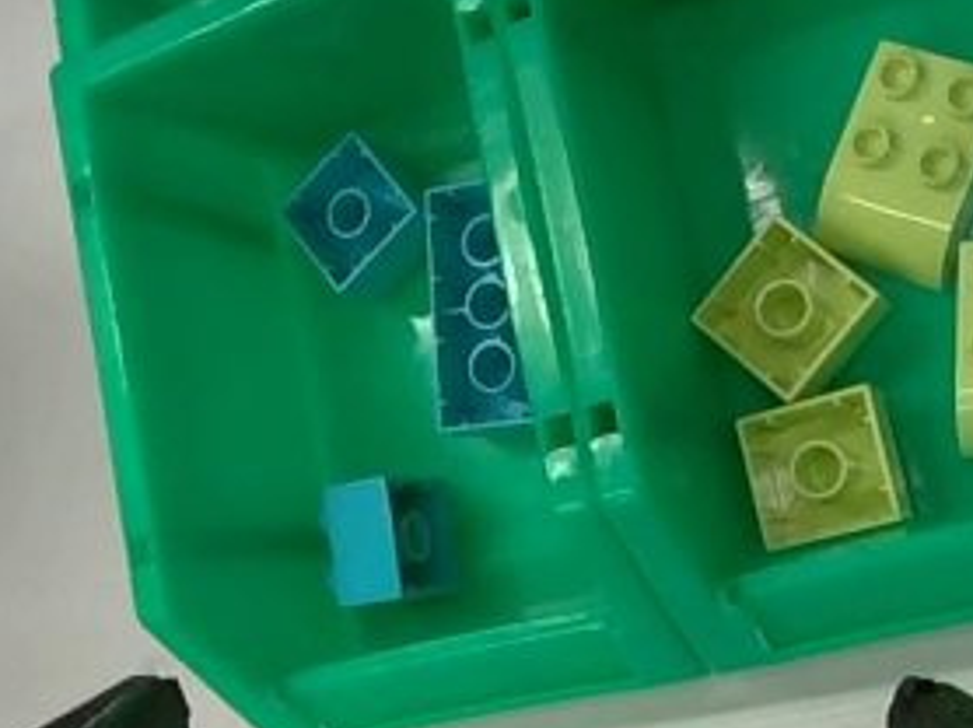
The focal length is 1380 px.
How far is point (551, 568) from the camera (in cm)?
36.1
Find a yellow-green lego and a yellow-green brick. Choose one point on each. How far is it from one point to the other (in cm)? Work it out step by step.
Yellow-green lego: pixel (911, 169), depth ≈ 30.7 cm
Yellow-green brick: pixel (827, 477), depth ≈ 31.5 cm
Difference in the image plane ≈ 7.1 cm
Depth difference = 31.5 - 30.7 = 0.8 cm
Distance = √(difference in the image plane² + depth difference²) = √(7.1² + 0.8²) = 7.1 cm
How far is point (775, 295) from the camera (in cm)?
32.0
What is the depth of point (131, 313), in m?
0.33
